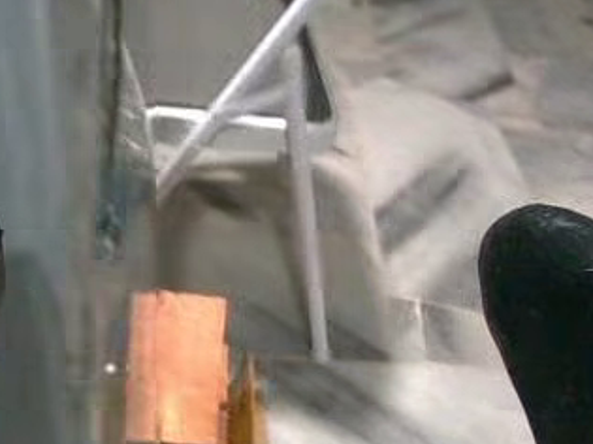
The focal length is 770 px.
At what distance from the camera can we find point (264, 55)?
739mm

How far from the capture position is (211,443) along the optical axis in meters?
0.738

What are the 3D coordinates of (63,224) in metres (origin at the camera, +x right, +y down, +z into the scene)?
(-0.039, 0.000, 0.124)

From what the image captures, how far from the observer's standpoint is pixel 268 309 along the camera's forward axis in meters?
1.056

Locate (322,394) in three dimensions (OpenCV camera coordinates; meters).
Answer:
(0.031, 0.215, 0.981)

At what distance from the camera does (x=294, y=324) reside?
41.15 inches

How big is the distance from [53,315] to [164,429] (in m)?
0.632

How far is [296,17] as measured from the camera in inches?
28.50

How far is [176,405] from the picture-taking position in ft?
2.476

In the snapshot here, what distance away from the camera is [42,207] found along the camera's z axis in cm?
11.9

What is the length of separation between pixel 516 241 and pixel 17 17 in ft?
0.235

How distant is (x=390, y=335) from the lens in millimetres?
1060

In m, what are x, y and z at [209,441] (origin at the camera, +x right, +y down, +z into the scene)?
(-0.084, 0.210, 0.739)

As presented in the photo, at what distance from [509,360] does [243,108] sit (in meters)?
0.691

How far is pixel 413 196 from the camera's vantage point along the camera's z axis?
4.222 feet

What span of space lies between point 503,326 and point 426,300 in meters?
1.031
